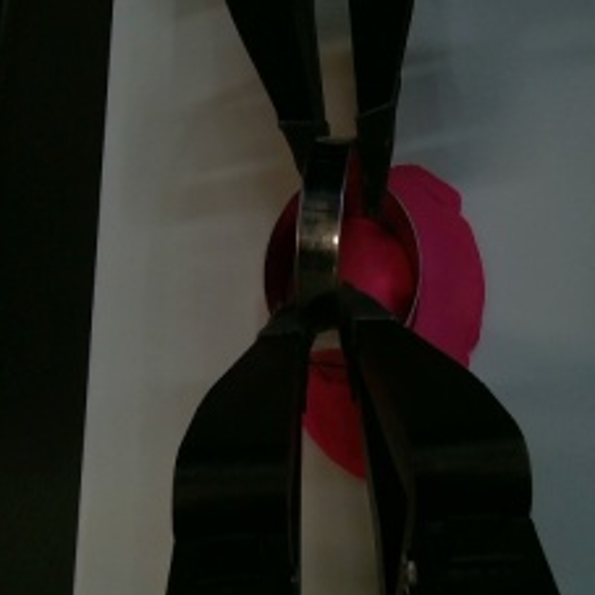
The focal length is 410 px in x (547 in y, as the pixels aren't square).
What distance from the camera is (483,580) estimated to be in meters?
0.07

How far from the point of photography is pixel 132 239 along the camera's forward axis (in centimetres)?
19.6

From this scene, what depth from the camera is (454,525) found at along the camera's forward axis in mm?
71

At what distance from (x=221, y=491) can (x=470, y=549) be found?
0.04m

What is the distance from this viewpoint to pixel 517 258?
157 millimetres

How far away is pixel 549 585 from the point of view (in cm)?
6.4

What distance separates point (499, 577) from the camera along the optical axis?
6.5 cm

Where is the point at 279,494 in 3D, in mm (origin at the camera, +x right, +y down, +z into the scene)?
(-3, 25, 71)

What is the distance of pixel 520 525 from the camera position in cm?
7.1

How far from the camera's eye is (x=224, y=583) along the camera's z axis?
6.7 cm

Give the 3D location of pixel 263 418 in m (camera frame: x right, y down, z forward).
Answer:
(-0.007, 0.018, 0.084)

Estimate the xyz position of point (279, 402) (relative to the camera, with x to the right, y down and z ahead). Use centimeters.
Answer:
(-0.4, 1.7, 8.9)

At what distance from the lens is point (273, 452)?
74mm
